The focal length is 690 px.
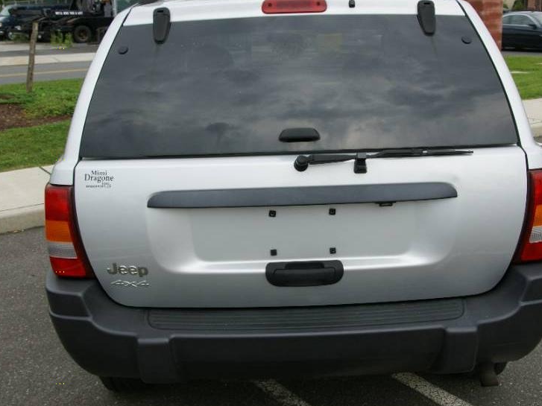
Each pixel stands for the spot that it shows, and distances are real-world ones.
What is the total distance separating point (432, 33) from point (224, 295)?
136 centimetres

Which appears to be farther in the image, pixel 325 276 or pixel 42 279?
pixel 42 279

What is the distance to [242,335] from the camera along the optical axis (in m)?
2.55

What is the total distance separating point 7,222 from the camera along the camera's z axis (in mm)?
6044

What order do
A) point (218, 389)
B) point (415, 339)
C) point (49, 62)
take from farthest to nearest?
point (49, 62), point (218, 389), point (415, 339)

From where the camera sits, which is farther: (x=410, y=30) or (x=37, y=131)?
(x=37, y=131)

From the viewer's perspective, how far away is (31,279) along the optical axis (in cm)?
495

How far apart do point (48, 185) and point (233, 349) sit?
3.21ft

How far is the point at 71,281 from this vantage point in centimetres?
274

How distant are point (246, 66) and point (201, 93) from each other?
0.71 ft

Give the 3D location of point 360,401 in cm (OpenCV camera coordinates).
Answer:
(43, 95, 329)

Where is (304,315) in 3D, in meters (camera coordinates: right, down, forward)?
(0.13, 0.43, 2.64)

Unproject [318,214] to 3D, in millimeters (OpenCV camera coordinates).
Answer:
(179, 42, 2573)

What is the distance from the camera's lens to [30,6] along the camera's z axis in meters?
34.7

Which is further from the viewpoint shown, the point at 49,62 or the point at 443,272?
the point at 49,62

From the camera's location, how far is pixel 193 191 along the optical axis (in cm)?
254

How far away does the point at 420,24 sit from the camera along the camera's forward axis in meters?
2.81

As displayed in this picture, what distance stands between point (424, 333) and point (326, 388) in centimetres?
102

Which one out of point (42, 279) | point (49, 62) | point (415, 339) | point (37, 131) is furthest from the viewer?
point (49, 62)

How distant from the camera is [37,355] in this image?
386 centimetres

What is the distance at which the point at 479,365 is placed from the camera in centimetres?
282

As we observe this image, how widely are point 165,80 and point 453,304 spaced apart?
1.44m

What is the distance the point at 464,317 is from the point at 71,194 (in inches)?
61.7
